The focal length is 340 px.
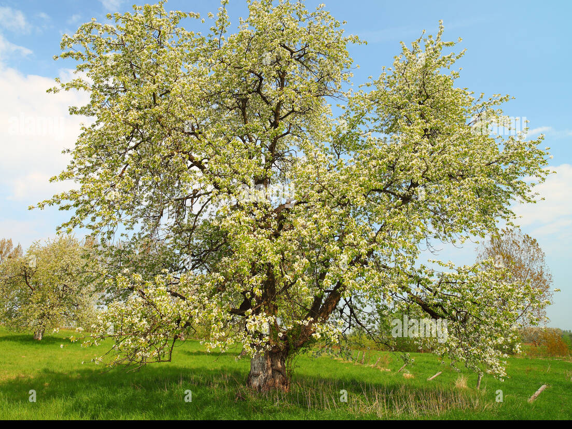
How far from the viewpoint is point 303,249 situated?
1346 cm

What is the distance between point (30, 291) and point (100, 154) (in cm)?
3378

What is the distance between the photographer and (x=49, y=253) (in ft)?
128

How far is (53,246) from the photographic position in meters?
40.1

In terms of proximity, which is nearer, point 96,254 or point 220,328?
point 220,328

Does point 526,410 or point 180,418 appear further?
point 526,410

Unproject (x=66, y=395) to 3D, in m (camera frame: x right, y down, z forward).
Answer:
(-11.05, 9.06, 16.19)

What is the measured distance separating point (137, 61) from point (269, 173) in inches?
344

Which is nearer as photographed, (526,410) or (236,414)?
(236,414)

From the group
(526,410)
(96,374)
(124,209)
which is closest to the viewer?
(124,209)

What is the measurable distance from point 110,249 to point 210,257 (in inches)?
190

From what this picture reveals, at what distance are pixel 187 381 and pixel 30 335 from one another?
126 ft

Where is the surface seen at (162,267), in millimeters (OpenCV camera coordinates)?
(-6158, 2619, 16319)

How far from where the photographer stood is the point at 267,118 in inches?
746

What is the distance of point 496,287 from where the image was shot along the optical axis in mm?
13709

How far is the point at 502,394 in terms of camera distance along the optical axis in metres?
21.2

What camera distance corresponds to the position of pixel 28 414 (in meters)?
12.9

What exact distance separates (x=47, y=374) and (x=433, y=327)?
24.6 m

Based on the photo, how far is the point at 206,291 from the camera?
1301 centimetres

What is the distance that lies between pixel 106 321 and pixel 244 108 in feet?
43.0

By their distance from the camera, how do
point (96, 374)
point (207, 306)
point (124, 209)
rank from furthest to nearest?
point (96, 374), point (124, 209), point (207, 306)

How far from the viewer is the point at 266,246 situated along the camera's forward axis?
11.8m

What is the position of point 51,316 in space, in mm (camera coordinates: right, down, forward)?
(-26557, 11501, 36504)
